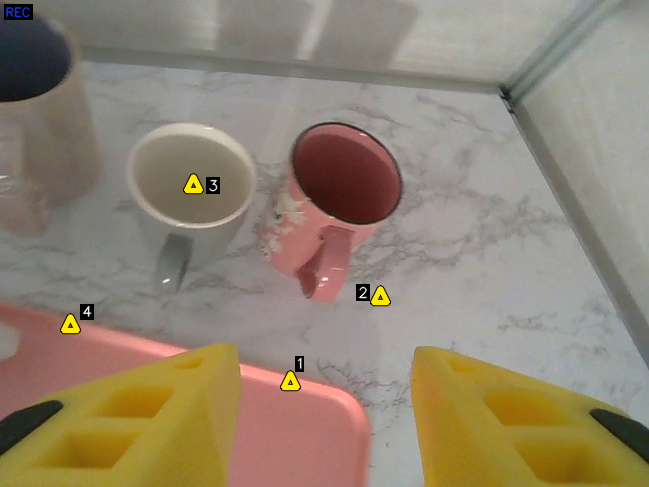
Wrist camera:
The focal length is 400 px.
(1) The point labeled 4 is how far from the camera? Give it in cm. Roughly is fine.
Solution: Depth: 28 cm.
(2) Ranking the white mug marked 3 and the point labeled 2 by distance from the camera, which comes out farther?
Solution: The point labeled 2 lies farther out.
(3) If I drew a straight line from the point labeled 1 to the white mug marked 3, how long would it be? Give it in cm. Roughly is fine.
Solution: Around 17 cm, point to point.
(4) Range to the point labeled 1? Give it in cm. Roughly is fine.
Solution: Maybe 31 cm.
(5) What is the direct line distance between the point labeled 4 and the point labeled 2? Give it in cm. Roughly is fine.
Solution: Best guess: 26 cm.
